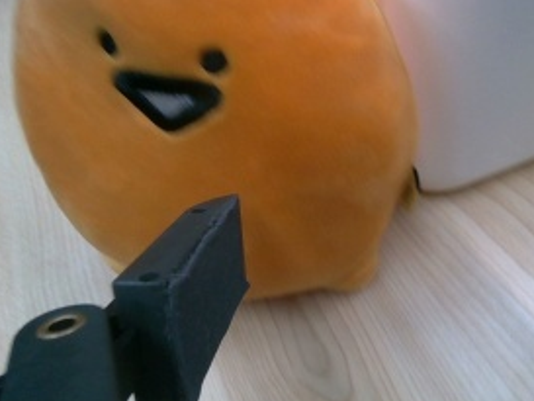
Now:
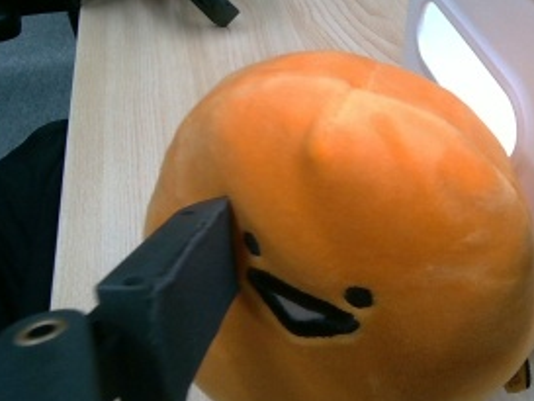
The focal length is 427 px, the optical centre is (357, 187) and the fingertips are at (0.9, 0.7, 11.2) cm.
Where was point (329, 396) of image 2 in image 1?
[224, 191]
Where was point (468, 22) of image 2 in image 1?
out of view
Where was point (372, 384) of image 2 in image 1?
[253, 167]
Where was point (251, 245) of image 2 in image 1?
[107, 44]
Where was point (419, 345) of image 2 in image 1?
[284, 108]
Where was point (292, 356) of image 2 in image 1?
[176, 159]
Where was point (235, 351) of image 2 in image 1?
[126, 175]
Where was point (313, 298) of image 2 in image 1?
[175, 80]
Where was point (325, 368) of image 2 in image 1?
[208, 161]
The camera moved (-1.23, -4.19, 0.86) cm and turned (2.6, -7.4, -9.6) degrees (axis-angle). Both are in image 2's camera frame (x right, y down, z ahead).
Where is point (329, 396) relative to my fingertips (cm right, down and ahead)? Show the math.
In image 1: (224, 191)
Lens distortion: small
Corrected for the turn = (224, 191) rotated by (-2.6, 7.4, 9.6) degrees = (282, 193)
Parallax in y = 193 − 396 = -203 px
Pixels from centre = 193 − 187 = 6 px
Depth = (focal length × move down − pixels from centre × move ahead) / parallax = (427 × (-4.19) − 6 × 0.86) / (-203) = (-1789.13 − 5.16) / (-203) = -1794.29 / (-203) = 8.8 cm
Right of the camera = (x − centre x) × depth / focal length = (329 − 357) × 8.8 / 427 = -0.6 cm
Down from the camera = (y − centre y) × depth / focal length = (396 − 187) × 8.8 / 427 = 4.3 cm
Offset = (right, down, depth) − fingertips = (-0.6, 4.3, 8.8) − (0.9, 0.7, 11.2) = (-1.5, 3.6, -2.4) cm
Would closing now pinch that exact spot? no
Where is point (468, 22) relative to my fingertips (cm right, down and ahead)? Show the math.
In image 1: out of view, so can't triangulate
Estimated depth ≈ 14.9 cm
Right of the camera = (x − centre x) × depth / focal length = (468 − 357) × 14.9 / 427 = 3.9 cm
Down from the camera = (y − centre y) × depth / focal length = (22 − 187) × 14.9 / 427 = -5.8 cm
Offset = (right, down, depth) − fingertips = (3.9, -5.8, 14.9) − (0.9, 0.7, 11.2) = (3.0, -6.5, 3.7) cm
Would closing now pinch that exact spot? no
